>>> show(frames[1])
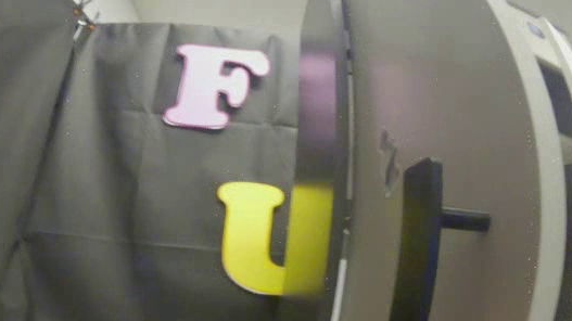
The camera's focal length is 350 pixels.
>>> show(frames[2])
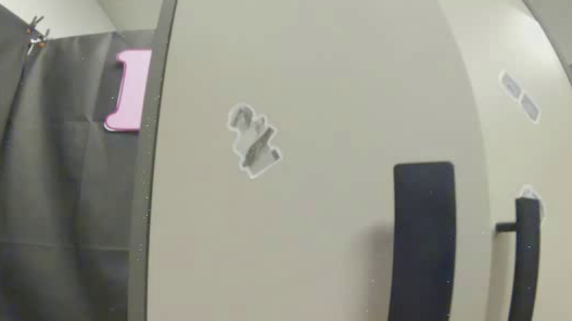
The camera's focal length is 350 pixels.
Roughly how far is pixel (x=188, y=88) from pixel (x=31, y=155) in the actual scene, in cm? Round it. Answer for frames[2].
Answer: about 77 centimeters
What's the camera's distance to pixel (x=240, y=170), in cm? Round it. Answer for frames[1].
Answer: about 92 centimeters
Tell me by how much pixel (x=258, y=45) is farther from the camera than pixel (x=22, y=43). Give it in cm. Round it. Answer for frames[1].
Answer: about 38 centimeters
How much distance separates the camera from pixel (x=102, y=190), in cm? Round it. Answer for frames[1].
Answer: about 79 centimeters
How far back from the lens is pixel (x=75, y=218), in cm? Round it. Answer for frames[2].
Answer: about 75 centimeters
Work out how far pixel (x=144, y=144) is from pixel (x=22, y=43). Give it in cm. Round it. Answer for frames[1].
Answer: about 48 centimeters
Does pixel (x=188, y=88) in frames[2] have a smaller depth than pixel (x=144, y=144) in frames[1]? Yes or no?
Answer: yes
